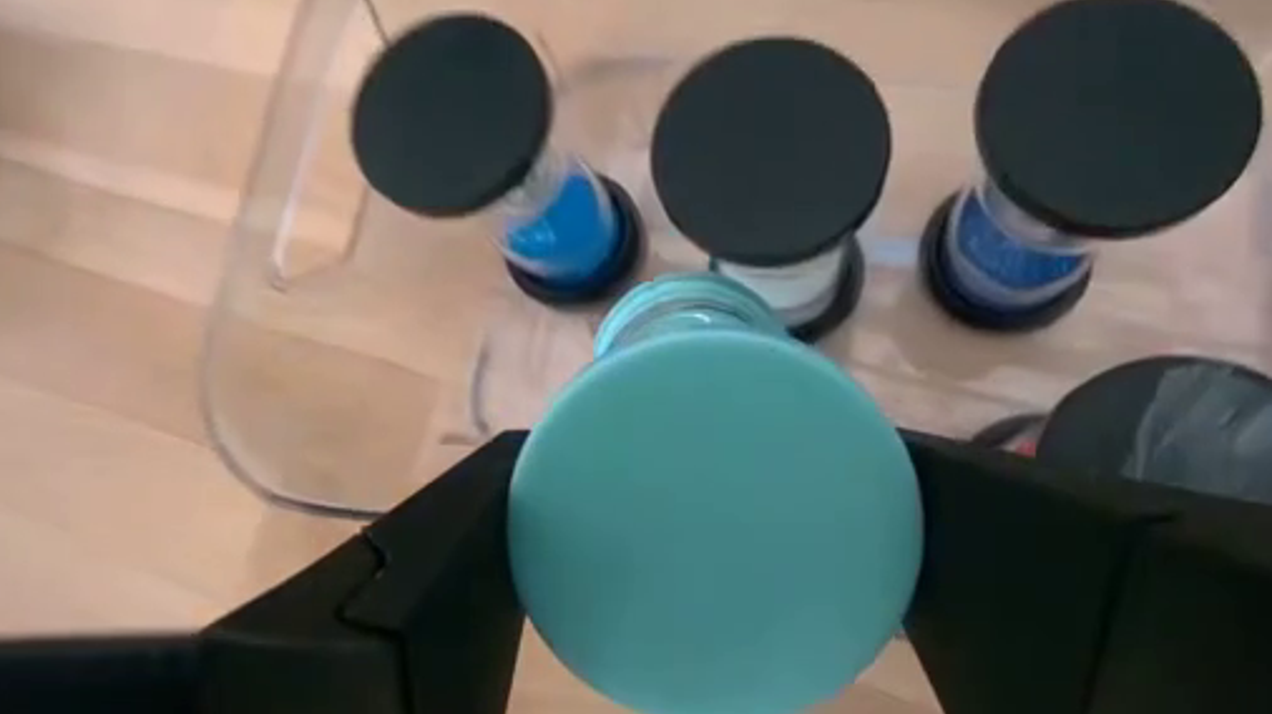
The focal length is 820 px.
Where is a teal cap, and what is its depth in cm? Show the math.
Location: (720, 524)
Opposite edges: (511, 527), (921, 527)
Size in pixels = 921 - 511 = 410 px
True size ≈ 4.3 cm
Depth = focal length * true size / size in pixels = 820 * 4.3 / 410 = 8.6 cm
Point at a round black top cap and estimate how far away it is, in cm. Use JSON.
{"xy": [1117, 106], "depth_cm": 14.6}
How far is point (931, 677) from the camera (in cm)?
8.8
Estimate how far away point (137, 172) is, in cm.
32.6
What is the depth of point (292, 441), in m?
0.286
